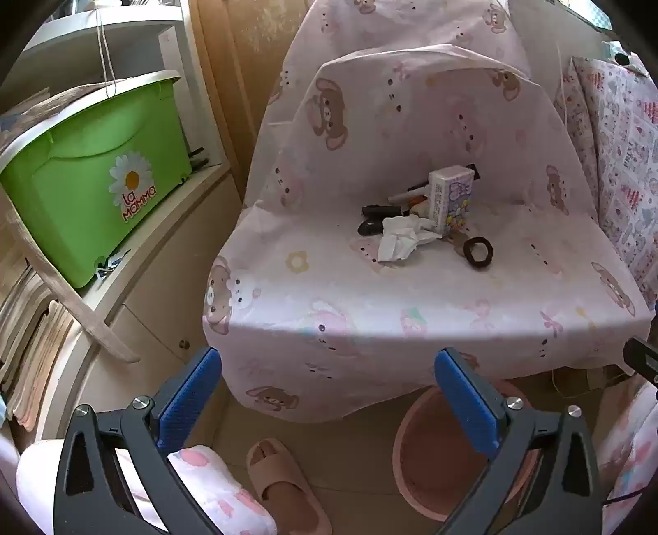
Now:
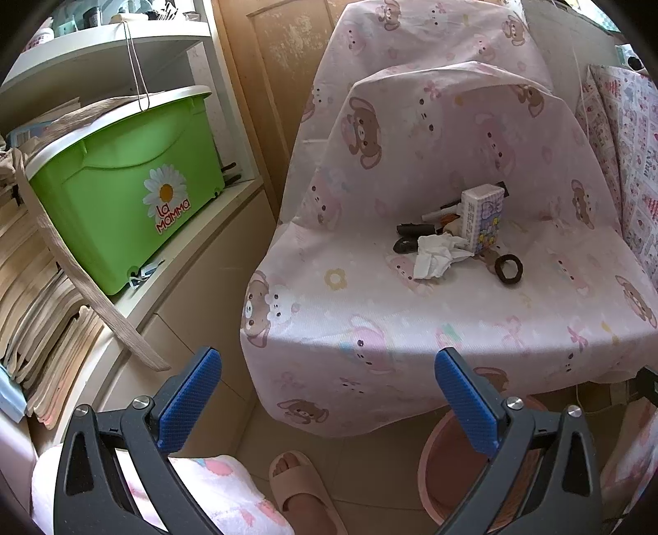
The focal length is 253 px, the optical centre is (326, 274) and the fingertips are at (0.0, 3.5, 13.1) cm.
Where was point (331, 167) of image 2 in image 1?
[295, 148]
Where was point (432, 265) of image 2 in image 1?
[397, 247]
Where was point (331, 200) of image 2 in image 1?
[295, 182]
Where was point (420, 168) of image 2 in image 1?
[387, 149]
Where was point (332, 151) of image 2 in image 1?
[297, 133]
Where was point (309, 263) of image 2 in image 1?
[271, 246]
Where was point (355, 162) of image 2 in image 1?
[320, 143]
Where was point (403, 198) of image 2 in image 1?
[369, 179]
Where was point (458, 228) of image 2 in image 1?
[425, 209]
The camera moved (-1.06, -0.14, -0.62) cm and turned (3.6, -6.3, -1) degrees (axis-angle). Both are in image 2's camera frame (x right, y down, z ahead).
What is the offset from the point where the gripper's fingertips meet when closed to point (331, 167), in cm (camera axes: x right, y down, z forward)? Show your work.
In image 1: (295, 148)
Lens distortion: small
With the camera's turn undone = (295, 148) rotated by (-3.6, 6.3, 1) degrees = (325, 168)
Parallax in x = 325 - 331 = -6 px, too small to triangulate
Estimated depth: about 31.2 cm
Right of the camera: about 0.6 cm
Down from the camera: about -14.1 cm
From the fingertips = (right, down, depth) - fingertips = (0.6, -14.1, 31.2) - (0.0, 3.5, 13.1) = (0.6, -17.6, 18.1) cm
Between the fingers? no
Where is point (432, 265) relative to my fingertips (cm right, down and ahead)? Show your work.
In image 1: (397, 247)
Lens distortion: small
With the camera's turn undone = (397, 247) rotated by (-3.6, 6.3, 1) degrees = (428, 264)
Parallax in x = 428 - 432 = -4 px, too small to triangulate
Estimated depth: about 24.7 cm
Right of the camera: about 11.0 cm
Down from the camera: about -1.0 cm
From the fingertips = (right, down, depth) - fingertips = (11.0, -1.0, 24.7) - (0.0, 3.5, 13.1) = (11.0, -4.5, 11.6) cm
Between the fingers? no
